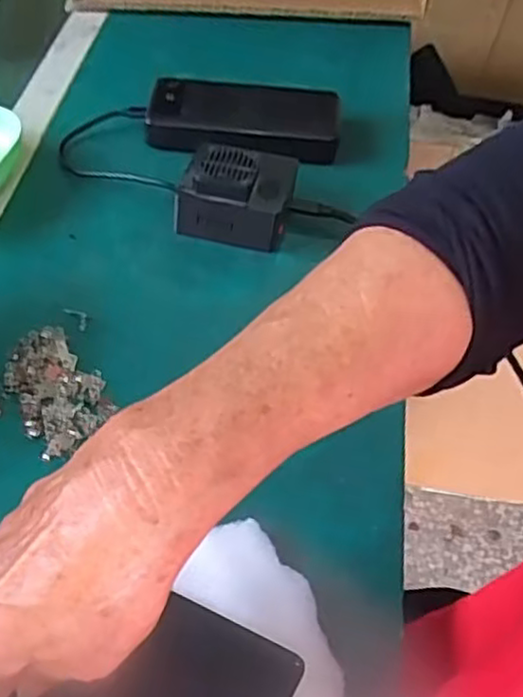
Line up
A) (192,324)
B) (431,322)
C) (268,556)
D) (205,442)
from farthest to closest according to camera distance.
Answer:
(192,324) > (268,556) > (431,322) > (205,442)

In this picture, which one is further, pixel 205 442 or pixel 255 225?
pixel 255 225

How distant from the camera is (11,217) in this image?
534mm

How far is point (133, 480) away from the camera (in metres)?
0.21

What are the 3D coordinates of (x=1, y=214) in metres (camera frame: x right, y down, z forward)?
(-0.197, -0.098, 0.530)

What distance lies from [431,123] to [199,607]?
119.5 centimetres

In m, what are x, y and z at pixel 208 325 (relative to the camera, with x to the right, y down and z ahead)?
(-0.037, -0.013, 0.480)

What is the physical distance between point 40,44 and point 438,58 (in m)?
0.80

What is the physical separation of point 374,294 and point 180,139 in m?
0.40

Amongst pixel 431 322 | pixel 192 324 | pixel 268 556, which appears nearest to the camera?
pixel 431 322

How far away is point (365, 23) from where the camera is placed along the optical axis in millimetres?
795

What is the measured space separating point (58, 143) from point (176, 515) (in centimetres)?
46.5

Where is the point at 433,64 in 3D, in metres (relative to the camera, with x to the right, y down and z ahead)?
(0.267, -0.445, 1.329)

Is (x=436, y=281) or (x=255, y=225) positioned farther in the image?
(x=255, y=225)

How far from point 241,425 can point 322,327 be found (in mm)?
44

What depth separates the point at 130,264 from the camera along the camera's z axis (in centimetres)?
50.1

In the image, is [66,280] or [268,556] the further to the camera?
[66,280]

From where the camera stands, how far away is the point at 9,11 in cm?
75.0

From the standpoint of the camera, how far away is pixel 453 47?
51.78 inches

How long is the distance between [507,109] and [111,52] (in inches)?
33.53

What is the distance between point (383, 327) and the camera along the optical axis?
0.795 ft

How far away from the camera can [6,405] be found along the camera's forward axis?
15.83 inches

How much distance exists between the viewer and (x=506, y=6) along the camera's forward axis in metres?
1.27
